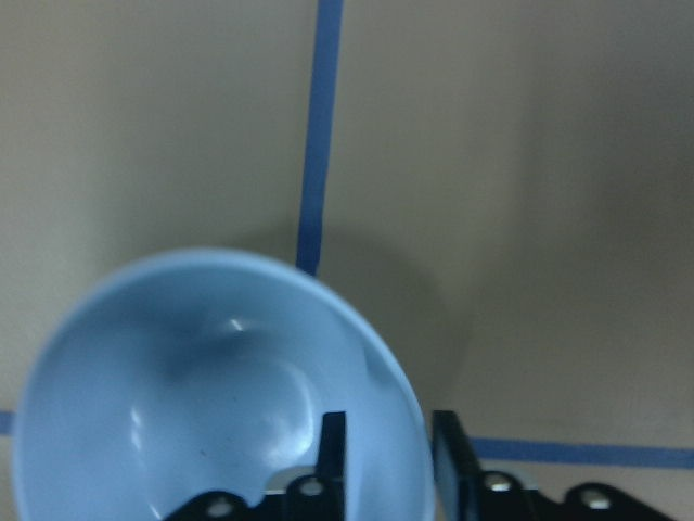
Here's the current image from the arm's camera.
Seen from the camera, the surface at (264, 103) lies at a depth of 221 millimeters.
Between the surface at (14, 286) and the surface at (272, 492), the lens is nearest to the surface at (272, 492).
The surface at (157, 73) appears at a camera distance of 219 millimeters.
Comparing the surface at (364, 498) with the surface at (103, 394), the object at greater depth is the surface at (364, 498).
A string stretched from the surface at (264, 103) to the surface at (272, 492) would measure 163 millimeters.
